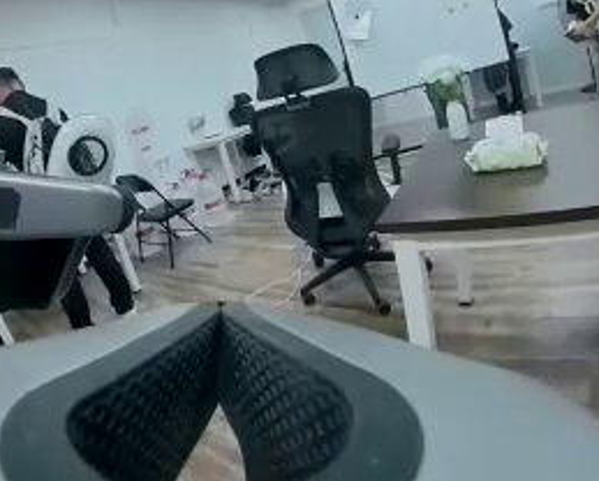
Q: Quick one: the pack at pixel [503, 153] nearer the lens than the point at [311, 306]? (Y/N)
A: Y
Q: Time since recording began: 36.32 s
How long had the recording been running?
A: It had been running for 36.32 s.
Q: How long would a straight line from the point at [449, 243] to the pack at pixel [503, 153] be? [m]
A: Approx. 0.27 m
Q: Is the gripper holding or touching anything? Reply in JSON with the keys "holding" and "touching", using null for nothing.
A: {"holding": null, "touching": null}
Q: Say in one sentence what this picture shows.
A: A tilted view from a gripper looks out over an office-like room with a black mesh chair, a dark table and people at the edges.
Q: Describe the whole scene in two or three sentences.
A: The room has pale walls, a wood-look floor and a whiteboard at the back. A black office chair with a headrest stands beside a dark-topped table that has white flowers in a vase and what looks like a pack of tissues on it. A person in dark clothes is at the left, near a black folding chair, and the gripper's textured dark fingers fill the bottom of the view.
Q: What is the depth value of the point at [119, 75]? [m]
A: Approx. 2.95 m
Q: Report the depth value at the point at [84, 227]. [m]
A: Approx. 0.15 m
